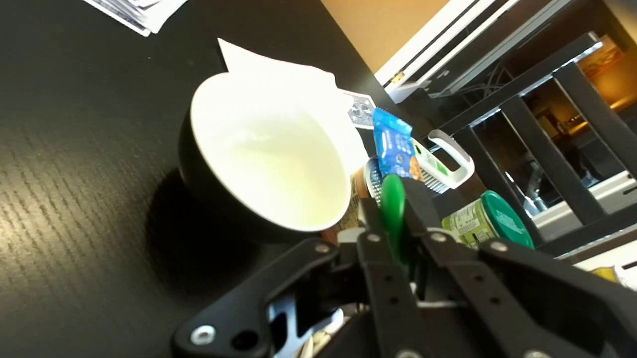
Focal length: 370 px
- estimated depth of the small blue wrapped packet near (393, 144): 0.31 meters
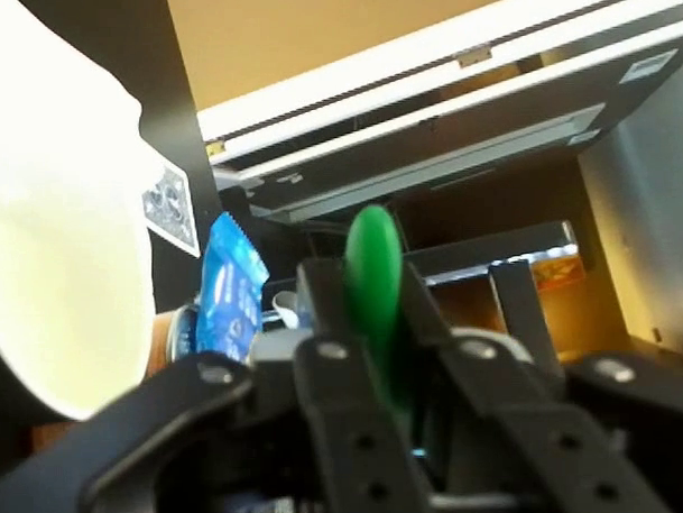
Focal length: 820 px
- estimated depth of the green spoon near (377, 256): 0.15 meters
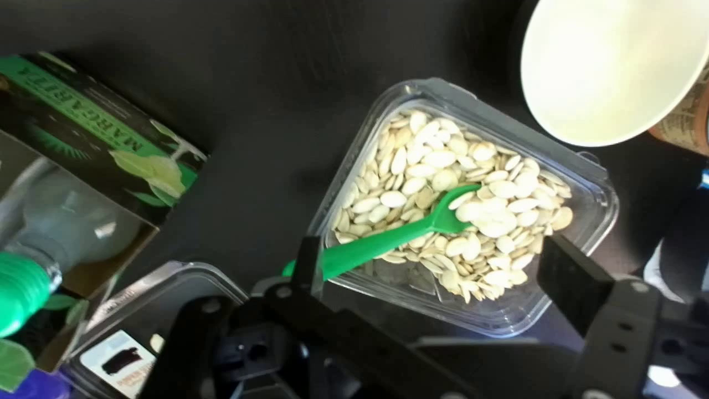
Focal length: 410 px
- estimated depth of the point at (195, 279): 0.33 meters
